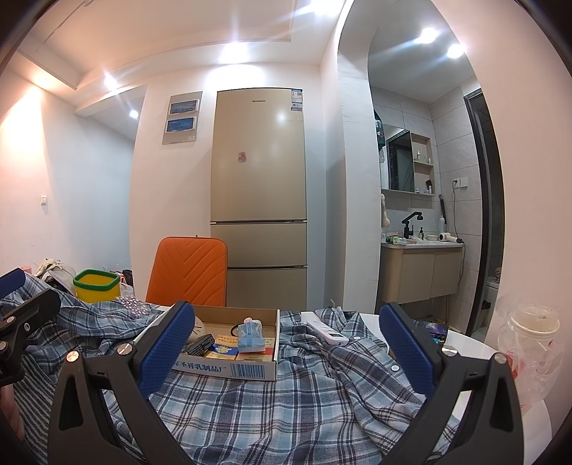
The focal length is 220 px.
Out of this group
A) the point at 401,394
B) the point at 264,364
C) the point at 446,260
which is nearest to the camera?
the point at 401,394

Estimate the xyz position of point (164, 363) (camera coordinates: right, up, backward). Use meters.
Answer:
(-0.049, -0.050, -0.069)

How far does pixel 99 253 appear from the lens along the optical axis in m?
2.322

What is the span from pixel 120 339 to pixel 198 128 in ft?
5.700

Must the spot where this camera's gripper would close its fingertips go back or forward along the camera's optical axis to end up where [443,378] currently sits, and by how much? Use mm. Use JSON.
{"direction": "back", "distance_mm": 83}

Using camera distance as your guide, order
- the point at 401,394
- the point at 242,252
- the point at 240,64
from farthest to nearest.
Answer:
1. the point at 240,64
2. the point at 242,252
3. the point at 401,394

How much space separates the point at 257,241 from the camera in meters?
1.159

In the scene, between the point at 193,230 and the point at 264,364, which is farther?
the point at 193,230

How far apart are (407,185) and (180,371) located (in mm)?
1992

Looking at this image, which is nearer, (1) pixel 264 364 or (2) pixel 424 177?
(1) pixel 264 364

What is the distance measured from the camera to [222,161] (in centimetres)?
111.4

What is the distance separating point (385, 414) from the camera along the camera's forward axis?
16.9 cm

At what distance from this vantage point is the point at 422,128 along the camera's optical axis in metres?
1.706

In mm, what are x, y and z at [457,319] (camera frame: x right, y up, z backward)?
(1561, -731, -1433)

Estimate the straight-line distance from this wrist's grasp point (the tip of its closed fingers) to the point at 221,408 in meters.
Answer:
0.208

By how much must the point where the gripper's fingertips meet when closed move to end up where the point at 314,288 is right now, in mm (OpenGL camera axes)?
(233, -367, -1622)

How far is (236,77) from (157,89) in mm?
807

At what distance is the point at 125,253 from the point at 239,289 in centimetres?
283.0

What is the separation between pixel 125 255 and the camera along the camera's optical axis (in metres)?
2.821

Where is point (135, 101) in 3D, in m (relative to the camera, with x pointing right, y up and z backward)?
(-1.761, 1.625, -1.747)

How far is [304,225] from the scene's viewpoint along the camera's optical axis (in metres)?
1.176

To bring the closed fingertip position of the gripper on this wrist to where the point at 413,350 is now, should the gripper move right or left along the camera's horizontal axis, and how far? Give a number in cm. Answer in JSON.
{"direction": "right", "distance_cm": 5.1}

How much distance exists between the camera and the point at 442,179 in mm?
1717

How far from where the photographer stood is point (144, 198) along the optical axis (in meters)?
1.575

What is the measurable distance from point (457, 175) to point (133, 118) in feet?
12.653

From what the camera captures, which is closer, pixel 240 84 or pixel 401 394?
pixel 401 394

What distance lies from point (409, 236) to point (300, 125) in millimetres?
1289
